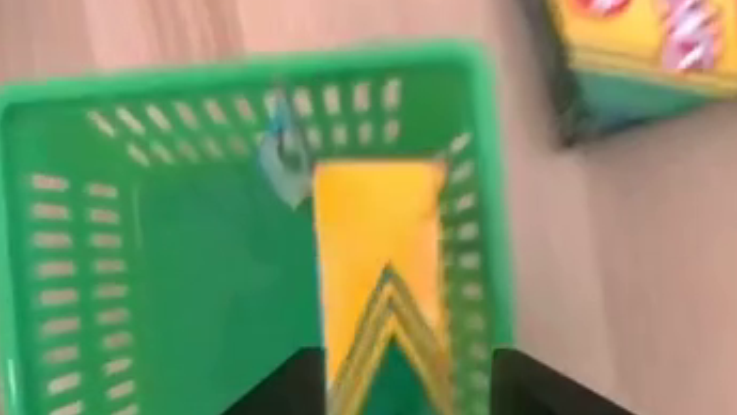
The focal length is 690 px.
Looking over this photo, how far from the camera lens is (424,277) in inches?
4.35

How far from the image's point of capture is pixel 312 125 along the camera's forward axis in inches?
7.22

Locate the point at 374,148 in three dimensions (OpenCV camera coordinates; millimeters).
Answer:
(2, -16, 197)

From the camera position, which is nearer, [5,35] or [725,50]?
[725,50]

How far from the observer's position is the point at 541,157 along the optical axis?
0.715 ft

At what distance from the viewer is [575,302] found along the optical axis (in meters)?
0.218

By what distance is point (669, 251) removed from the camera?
0.218 m

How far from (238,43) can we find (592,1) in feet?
0.355

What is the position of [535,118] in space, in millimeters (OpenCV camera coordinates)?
(51, -27, 219)

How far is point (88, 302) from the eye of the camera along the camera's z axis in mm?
185

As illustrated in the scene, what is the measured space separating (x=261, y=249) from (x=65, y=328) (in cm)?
6.0

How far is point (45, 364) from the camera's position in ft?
0.545

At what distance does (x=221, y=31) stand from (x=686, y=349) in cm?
18.0

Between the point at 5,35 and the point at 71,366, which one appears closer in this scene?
the point at 71,366

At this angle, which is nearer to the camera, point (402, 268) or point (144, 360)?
point (402, 268)

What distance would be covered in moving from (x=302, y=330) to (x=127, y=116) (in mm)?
80

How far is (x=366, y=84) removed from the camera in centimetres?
16.8
